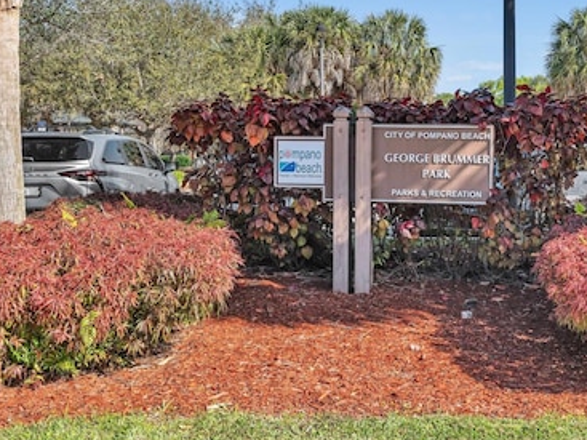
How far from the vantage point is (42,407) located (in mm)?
4369

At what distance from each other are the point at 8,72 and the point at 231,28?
2761cm

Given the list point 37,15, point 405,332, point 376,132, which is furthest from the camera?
point 37,15

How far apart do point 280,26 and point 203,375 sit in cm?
3300

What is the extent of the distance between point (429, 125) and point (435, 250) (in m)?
1.34

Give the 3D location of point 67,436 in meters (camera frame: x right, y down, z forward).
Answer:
(-1.09, 1.05, 3.82)

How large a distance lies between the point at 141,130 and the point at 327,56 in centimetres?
1074

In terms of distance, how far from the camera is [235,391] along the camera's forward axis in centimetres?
440

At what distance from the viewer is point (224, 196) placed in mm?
7111

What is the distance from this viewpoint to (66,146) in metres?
11.5

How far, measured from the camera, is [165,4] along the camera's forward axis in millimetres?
27327

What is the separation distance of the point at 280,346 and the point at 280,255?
5.77 ft

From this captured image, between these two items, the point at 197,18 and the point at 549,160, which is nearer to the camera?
the point at 549,160

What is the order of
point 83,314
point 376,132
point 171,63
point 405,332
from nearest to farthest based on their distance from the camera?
point 83,314, point 405,332, point 376,132, point 171,63

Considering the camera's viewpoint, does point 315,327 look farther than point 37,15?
No

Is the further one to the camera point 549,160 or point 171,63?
point 171,63

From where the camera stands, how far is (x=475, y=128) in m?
6.17

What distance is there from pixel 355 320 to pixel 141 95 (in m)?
22.1

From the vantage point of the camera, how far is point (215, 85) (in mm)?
27822

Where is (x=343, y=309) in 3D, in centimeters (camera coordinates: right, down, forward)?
(39, 69, 580)

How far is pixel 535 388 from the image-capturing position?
4.26 metres

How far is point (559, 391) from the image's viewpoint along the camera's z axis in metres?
4.20

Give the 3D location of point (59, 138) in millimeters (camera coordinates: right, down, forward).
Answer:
(-3485, -1241, 11484)
